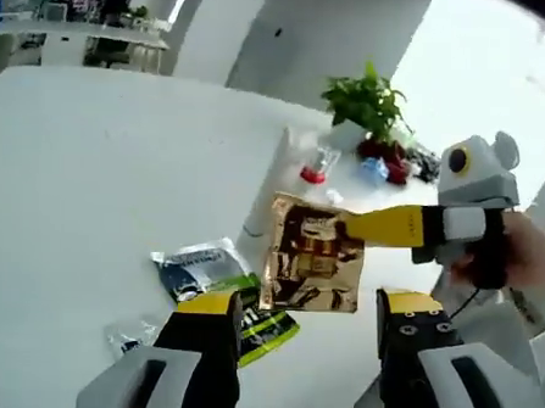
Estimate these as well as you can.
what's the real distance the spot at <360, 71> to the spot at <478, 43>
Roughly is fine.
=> Approximately 1.30 m.
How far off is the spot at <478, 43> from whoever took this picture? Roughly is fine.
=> Approximately 1.43 m.
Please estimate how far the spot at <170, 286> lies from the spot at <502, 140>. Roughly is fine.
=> Approximately 0.37 m.
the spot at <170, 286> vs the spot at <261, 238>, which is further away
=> The spot at <261, 238>.
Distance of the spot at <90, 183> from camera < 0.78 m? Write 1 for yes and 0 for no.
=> 1
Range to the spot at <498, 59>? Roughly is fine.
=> Approximately 1.34 m.
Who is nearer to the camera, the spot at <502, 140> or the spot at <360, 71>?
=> The spot at <502, 140>.
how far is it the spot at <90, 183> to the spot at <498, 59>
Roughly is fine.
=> Approximately 2.76 m.
